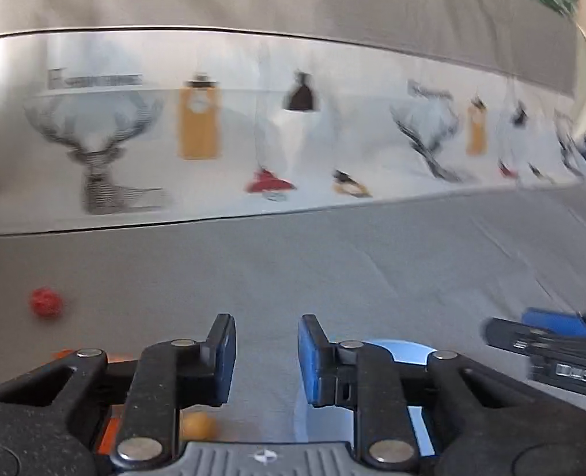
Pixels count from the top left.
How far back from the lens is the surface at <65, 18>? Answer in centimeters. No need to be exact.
46 centimeters

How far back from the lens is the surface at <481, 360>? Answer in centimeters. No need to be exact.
44 centimeters

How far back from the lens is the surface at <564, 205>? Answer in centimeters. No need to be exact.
85 centimeters

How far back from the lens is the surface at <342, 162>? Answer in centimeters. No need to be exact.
74 centimeters

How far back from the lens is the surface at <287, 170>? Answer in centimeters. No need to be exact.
69 centimeters

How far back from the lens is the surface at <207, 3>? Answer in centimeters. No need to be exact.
55 centimeters

